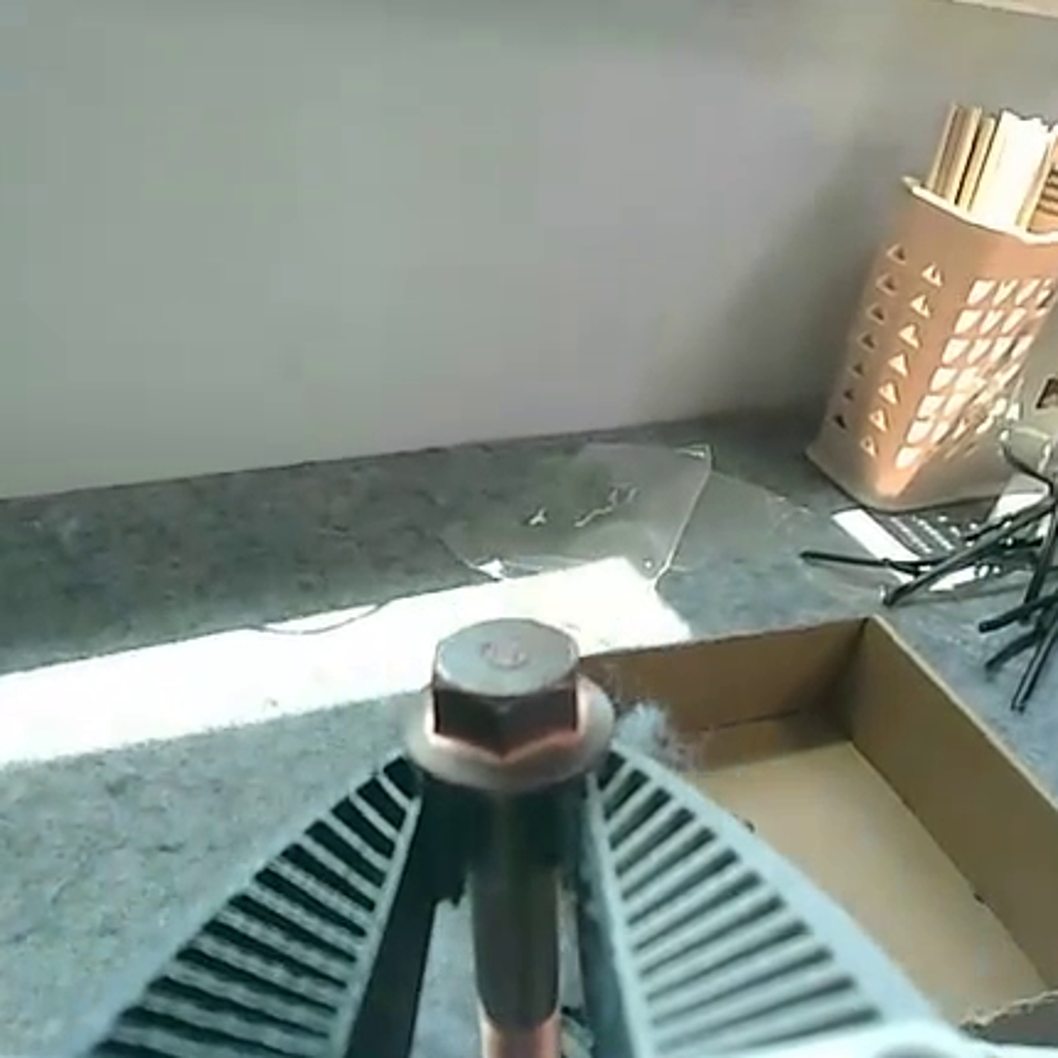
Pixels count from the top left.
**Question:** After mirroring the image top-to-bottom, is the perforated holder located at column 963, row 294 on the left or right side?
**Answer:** right

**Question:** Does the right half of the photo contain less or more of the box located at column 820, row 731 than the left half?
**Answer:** more

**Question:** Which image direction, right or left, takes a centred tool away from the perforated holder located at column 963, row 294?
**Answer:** left

